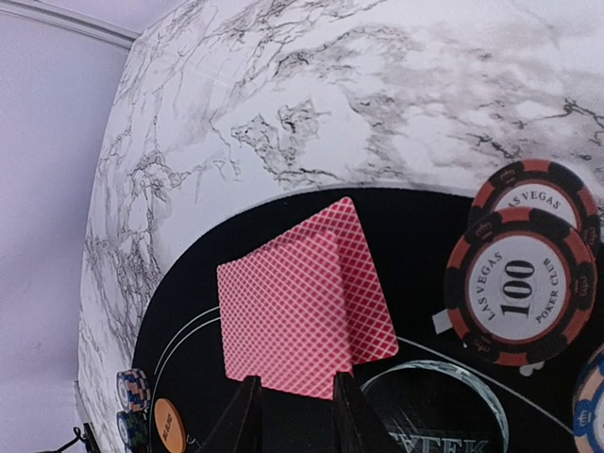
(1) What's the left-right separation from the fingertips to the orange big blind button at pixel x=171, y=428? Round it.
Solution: Left by 0.10 metres.
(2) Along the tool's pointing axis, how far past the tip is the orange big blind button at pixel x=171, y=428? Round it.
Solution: 0.05 metres.
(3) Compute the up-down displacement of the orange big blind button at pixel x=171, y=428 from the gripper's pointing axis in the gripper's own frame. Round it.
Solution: Down by 0.14 metres.
